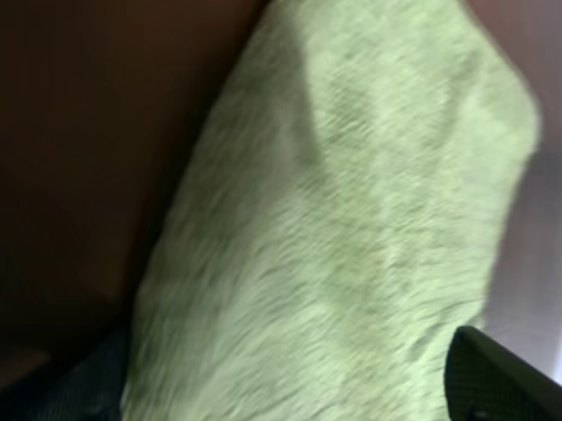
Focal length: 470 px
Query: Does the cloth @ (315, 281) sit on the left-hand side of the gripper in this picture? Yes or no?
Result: no
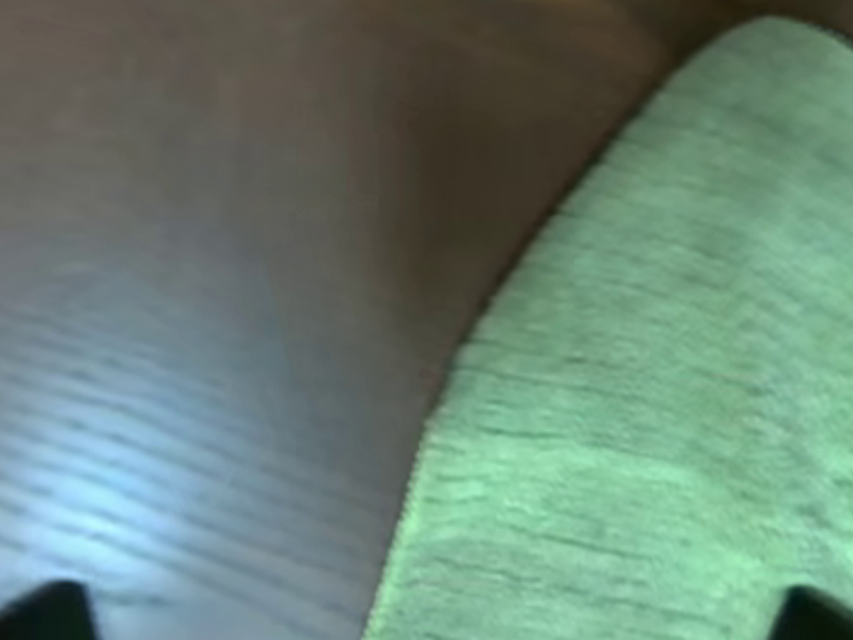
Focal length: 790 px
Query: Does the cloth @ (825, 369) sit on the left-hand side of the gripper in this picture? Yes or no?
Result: no
